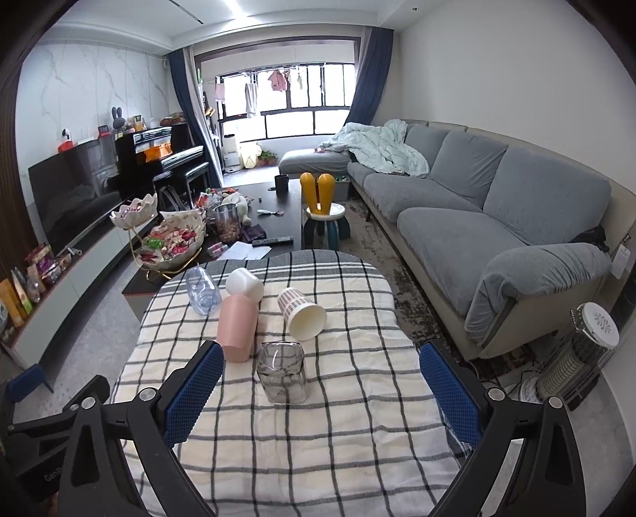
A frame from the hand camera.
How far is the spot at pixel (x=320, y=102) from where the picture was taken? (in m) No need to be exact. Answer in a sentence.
It's 3.8 m away.
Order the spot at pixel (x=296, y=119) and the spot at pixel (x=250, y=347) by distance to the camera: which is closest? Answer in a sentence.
That would be the spot at pixel (x=250, y=347).
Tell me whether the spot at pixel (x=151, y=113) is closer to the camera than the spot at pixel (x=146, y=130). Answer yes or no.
No
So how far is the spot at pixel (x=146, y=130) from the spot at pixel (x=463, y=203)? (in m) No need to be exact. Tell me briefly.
3.0 m or so.
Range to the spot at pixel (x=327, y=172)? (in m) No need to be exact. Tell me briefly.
Looks like 2.4 m.
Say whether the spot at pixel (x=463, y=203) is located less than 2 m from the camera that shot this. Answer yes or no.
Yes
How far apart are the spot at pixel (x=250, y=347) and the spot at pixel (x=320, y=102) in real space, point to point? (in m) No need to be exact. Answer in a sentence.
It's about 4.8 m.
